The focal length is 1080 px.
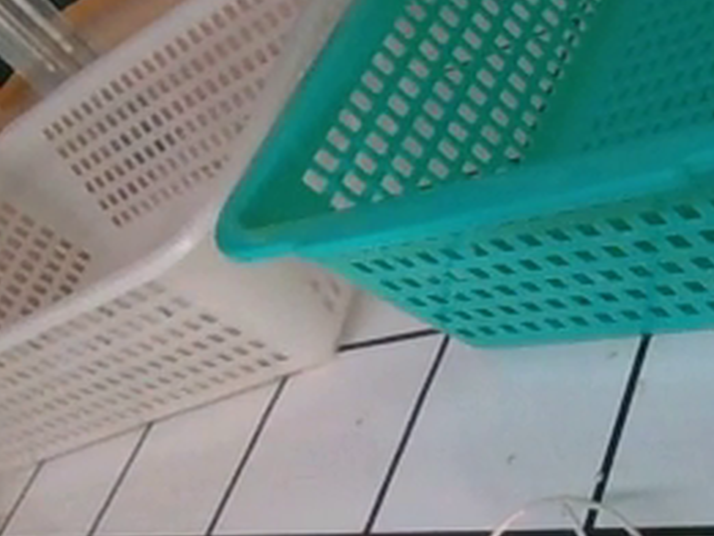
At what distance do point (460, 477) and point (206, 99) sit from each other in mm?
369

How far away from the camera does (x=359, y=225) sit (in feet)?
1.053

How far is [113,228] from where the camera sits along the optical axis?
29.99 inches

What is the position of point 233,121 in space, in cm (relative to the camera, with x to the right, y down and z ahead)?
(-7.2, -8.4, 67.1)

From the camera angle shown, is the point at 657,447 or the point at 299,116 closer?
the point at 657,447

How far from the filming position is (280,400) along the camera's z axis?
19.75 inches

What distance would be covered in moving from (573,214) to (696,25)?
216 mm

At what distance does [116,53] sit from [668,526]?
1.605ft

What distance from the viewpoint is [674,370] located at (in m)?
0.346

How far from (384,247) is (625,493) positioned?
108 mm

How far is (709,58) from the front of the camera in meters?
0.449

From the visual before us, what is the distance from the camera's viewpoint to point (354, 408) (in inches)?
17.98

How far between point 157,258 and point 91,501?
0.667 feet

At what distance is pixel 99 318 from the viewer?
0.463 meters

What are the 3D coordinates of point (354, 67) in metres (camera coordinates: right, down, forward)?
(0.000, -0.076, 0.434)

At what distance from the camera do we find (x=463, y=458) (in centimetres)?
38.7

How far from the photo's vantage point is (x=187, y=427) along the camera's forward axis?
1.780ft

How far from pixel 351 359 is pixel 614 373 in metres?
0.150

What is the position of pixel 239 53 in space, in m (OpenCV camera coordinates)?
(-0.066, -0.120, 0.650)
